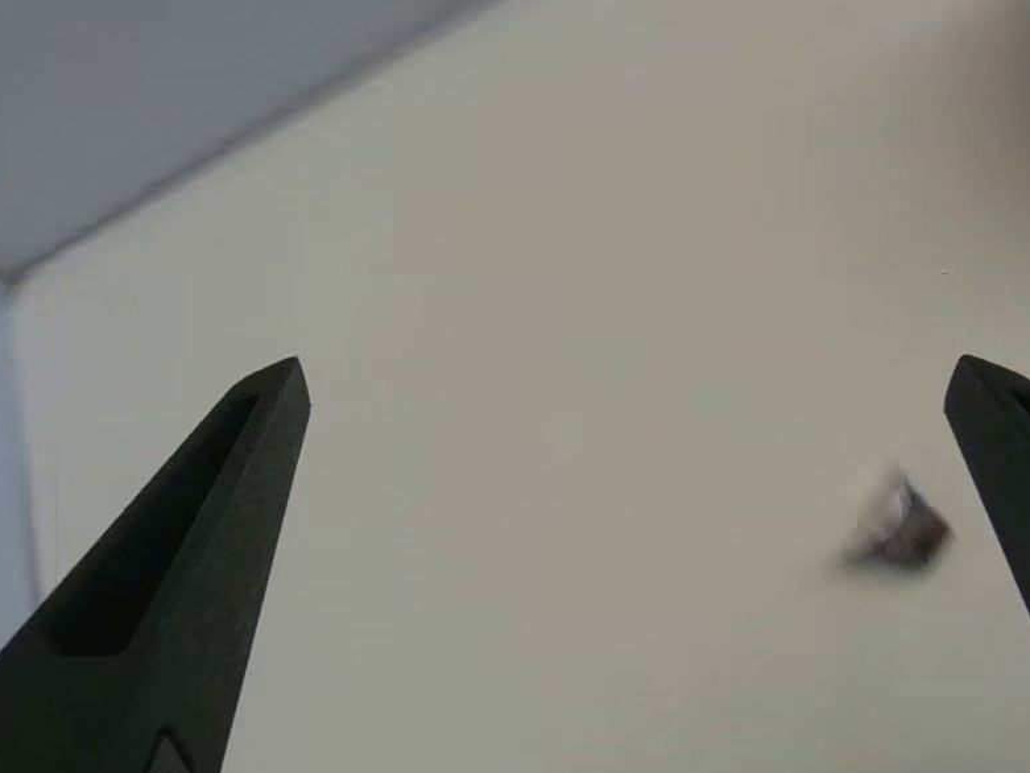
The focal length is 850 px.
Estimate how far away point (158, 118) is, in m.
0.425
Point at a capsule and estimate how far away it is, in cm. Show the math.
Position in the image: (896, 533)
Opposite edges: (863, 511), (935, 558)
Apparent size = √((935 − 863)² + (558 − 511)²) = 86 px
True size ≈ 2.9 cm
Distance from the camera = focal length × true size ÷ apparent size = 850 × 2.9 ÷ 86 = 28.7 cm
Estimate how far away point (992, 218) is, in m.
0.323
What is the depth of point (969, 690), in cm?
28.6
